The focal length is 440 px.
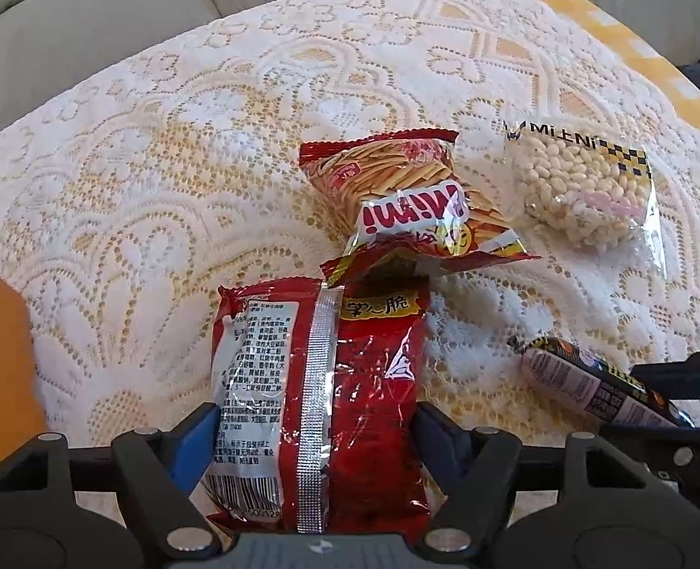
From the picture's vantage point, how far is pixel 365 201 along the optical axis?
6.41 inches

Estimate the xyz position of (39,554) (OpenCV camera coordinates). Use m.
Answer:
(-0.046, 0.040, 0.044)

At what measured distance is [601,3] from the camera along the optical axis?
0.500 m

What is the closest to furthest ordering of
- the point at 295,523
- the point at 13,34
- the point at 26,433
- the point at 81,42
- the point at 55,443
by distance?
the point at 55,443
the point at 295,523
the point at 26,433
the point at 81,42
the point at 13,34

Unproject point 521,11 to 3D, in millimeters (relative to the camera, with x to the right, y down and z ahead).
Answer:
(156, -243, 315)

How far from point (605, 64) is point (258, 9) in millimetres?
297

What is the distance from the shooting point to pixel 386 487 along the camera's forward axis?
124mm

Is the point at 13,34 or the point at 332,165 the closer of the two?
the point at 332,165

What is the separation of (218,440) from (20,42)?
598mm

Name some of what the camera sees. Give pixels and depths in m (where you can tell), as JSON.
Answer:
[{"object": "crinkly red foil snack packet", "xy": [317, 384], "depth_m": 0.130}, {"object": "white lace tablecloth", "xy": [212, 161]}]

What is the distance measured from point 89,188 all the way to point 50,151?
0.074 metres

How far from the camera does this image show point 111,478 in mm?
79

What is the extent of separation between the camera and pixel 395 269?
16.5 centimetres

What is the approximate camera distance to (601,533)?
0.055 m

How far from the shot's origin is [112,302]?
0.654 ft

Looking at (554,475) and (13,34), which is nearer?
(554,475)

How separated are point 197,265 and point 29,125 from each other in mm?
253

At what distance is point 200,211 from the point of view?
0.727ft
